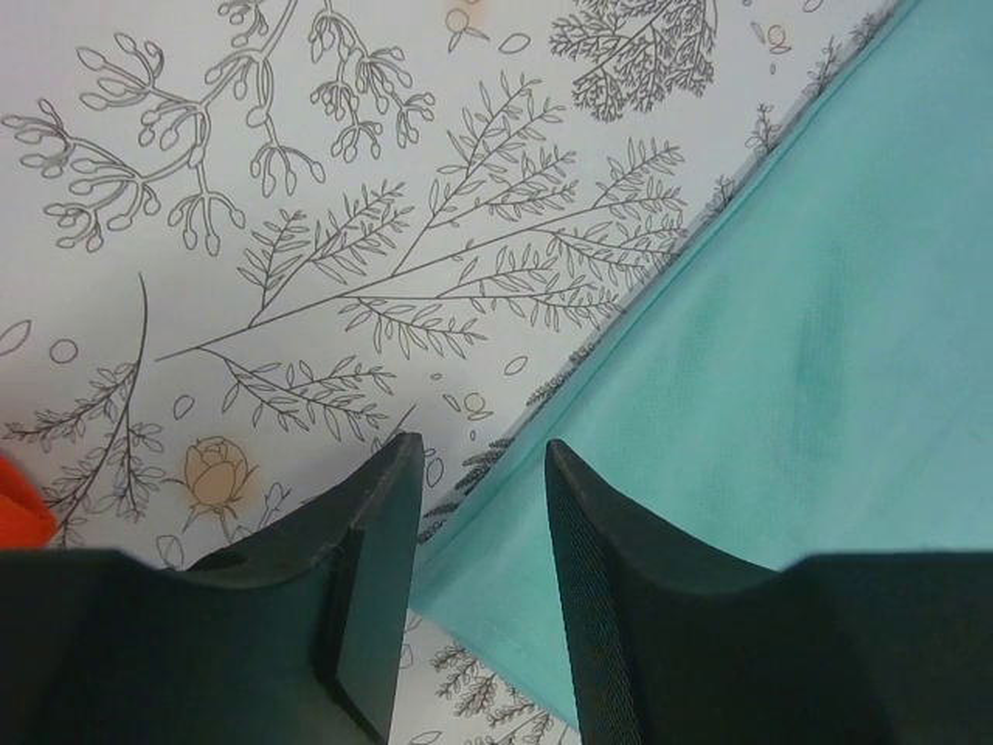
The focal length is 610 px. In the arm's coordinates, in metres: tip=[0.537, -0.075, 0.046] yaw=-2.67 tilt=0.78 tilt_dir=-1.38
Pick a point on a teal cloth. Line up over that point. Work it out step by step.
Teal cloth: pixel (792, 402)
Where the gripper would land: (452, 425)
Gap right in the image ≈ 0.120 m
Gap up in the image ≈ 0.002 m
Image right, in the arm's axes = (cos(yaw), sin(yaw)) = (cos(-2.67), sin(-2.67)) = (-0.891, -0.454)
Image up, in the arm's axes = (-sin(yaw), cos(yaw)) = (0.454, -0.891)
Move = gap right × image right + gap up × image up = 0.120 × (-0.891, -0.454) + 0.002 × (0.454, -0.891) = (-0.106, -0.056) m
Target = tip + move = (0.537, -0.075) + (-0.106, -0.056) = (0.431, -0.131) m
Length of the move = √((-0.106)² + (-0.056)²) = 0.120 m
Lined up before moving (within 0.02 m)? 0.120 ≥ 0.02, so no
